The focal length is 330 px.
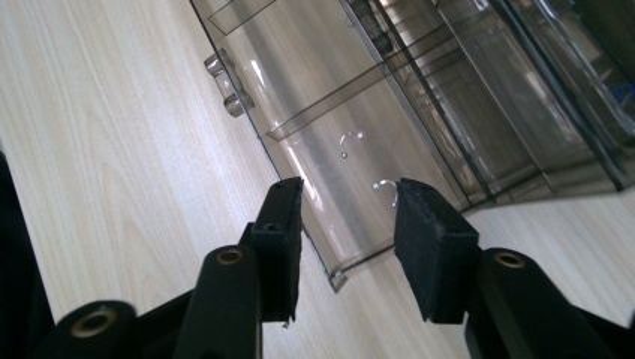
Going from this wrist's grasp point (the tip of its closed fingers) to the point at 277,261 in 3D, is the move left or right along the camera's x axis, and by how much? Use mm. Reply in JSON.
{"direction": "left", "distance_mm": 18}

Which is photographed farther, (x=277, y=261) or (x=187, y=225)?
(x=187, y=225)

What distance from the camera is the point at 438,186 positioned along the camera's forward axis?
18.7 cm

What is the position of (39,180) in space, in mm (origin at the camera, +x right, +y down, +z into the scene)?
(-191, 1, 222)

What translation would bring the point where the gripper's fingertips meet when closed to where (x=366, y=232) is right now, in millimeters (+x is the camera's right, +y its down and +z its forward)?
(20, 25, 77)

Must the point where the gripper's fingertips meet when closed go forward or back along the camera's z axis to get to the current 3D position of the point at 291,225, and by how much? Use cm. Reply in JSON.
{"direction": "back", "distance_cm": 3.6}

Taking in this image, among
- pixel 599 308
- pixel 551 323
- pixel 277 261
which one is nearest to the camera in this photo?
pixel 551 323

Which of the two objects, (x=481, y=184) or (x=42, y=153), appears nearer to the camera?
(x=481, y=184)

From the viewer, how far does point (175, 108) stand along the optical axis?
21.5 centimetres

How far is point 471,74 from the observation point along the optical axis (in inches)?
7.53

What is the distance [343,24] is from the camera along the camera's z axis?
20.5cm

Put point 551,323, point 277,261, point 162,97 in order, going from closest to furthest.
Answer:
point 551,323 < point 277,261 < point 162,97

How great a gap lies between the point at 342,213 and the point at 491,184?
0.086 m

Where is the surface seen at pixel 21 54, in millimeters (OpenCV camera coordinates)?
(-215, -91, 236)

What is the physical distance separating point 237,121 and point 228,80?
0.150ft

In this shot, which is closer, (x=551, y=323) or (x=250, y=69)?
(x=551, y=323)

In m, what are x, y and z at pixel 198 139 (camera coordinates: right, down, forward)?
(-0.077, -0.025, 0.210)

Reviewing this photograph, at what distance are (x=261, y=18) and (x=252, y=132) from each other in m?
0.077

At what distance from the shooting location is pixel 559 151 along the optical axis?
0.328 feet

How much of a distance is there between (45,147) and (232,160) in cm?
13.7

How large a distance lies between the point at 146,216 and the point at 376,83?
6.63 inches

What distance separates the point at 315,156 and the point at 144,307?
14.2cm

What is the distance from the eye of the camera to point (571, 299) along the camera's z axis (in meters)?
0.173

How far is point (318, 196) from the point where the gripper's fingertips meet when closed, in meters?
0.084

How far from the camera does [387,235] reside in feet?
0.617

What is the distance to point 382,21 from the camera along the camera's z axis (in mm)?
202

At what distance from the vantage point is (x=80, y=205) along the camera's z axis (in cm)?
21.6
